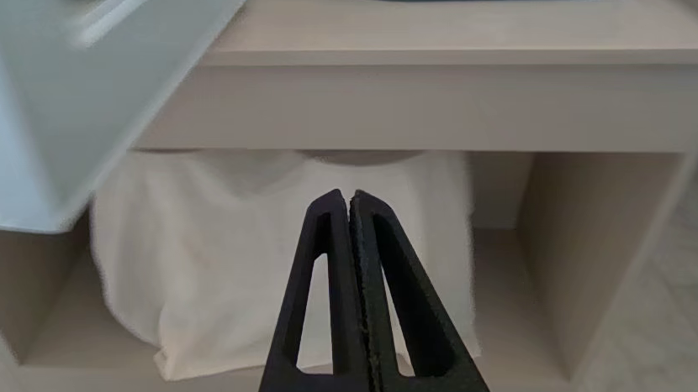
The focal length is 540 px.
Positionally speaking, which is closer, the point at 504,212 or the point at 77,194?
the point at 77,194

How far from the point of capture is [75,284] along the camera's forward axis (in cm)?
89.3

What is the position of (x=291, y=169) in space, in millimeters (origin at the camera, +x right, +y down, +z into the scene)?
(-73, -32, 687)

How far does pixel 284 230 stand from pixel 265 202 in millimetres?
45

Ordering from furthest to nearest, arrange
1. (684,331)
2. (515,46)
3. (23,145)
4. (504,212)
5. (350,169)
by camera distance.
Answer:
1. (684,331)
2. (504,212)
3. (350,169)
4. (515,46)
5. (23,145)

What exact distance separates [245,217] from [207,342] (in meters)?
0.203

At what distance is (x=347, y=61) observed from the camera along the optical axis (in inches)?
19.01

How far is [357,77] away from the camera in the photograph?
49.5 centimetres

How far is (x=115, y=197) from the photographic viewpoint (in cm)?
69.0

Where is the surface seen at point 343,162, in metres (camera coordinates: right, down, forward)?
(-0.008, -0.040, 0.674)

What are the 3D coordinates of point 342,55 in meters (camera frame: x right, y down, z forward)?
(-0.006, -0.119, 0.480)

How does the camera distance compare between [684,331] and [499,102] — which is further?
[684,331]

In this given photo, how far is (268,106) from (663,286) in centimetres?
136.1

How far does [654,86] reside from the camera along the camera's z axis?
0.510m

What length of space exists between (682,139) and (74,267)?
0.897 metres

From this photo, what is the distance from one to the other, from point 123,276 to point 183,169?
19.6 cm

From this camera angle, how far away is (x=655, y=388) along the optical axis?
1265mm

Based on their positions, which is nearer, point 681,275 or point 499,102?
point 499,102

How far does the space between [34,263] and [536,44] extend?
760 millimetres

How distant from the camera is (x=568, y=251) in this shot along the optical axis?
0.817 m

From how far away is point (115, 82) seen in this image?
11.34 inches

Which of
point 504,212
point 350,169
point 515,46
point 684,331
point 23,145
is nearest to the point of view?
point 23,145

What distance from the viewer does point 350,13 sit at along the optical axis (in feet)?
1.799
